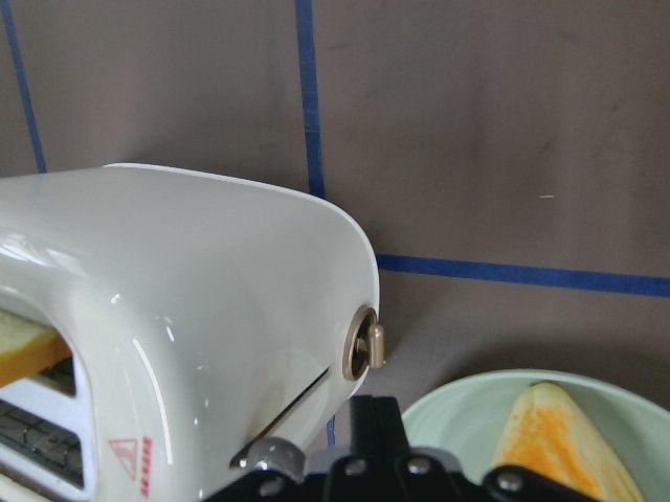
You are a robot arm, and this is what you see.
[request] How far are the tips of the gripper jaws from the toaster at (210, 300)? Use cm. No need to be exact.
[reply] From the fingertips, the distance to the toaster at (210, 300) comes to 7 cm.
